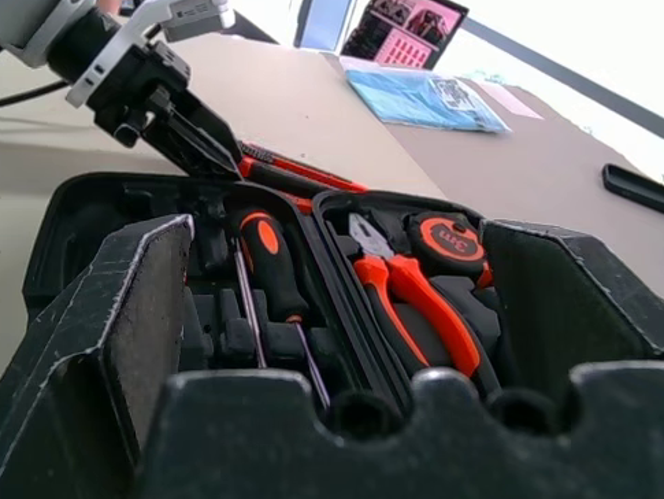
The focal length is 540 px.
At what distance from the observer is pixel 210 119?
34.0 centimetres

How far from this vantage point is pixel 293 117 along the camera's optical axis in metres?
0.541

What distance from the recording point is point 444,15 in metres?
0.993

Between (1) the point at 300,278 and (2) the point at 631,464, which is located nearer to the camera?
(2) the point at 631,464

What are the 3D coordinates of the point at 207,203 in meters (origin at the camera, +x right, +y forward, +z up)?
(-0.075, 0.322, 0.028)

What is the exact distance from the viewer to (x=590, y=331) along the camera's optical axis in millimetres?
71

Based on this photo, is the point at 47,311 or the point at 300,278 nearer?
the point at 47,311

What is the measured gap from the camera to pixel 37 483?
0.057 meters

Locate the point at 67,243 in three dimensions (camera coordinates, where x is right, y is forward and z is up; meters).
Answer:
(-0.128, 0.255, 0.003)

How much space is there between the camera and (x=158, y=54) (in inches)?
11.95

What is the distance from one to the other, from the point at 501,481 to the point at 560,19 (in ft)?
3.605

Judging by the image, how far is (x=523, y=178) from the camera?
23.35 inches

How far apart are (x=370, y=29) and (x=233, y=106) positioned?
75.7 cm

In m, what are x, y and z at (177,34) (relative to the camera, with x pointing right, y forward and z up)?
(-0.089, 0.301, 0.124)

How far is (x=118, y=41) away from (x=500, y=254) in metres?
0.266

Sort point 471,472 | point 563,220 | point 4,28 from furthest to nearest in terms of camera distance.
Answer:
point 563,220, point 4,28, point 471,472

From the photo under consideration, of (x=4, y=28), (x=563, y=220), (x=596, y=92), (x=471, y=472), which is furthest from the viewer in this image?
(x=596, y=92)

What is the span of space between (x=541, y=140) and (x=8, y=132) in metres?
0.621

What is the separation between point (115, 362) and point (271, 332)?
19.4 centimetres

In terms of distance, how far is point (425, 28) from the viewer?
40.64 inches

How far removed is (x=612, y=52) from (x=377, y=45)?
45.3 cm

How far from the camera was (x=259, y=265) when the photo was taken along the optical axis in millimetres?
289

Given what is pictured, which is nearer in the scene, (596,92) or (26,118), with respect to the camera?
(26,118)
